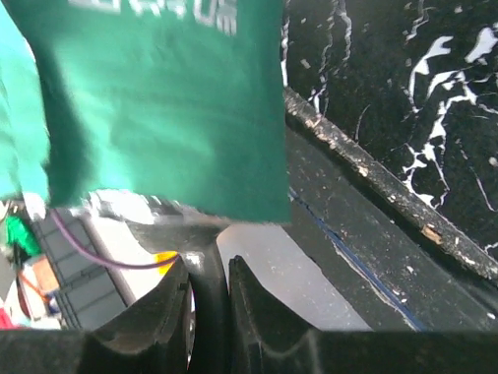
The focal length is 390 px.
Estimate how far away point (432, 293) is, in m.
0.25
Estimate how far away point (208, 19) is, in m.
0.09
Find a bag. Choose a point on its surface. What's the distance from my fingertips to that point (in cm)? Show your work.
Where the fingertips would meet: pixel (211, 264), depth ≈ 14.9 cm
Bag: pixel (158, 63), depth ≈ 8.2 cm
Ahead = object depth - fingertip depth = 8.2 - 14.9 = -6.7 cm
Right of the fingertips ≈ -1.0 cm
Down from the fingertips ≈ -5.2 cm
Total distance = √(ahead² + right² + down²) = √((-6.7)² + (-1.0)² + (-5.2)²) = 8.5 cm
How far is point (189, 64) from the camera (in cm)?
8.4
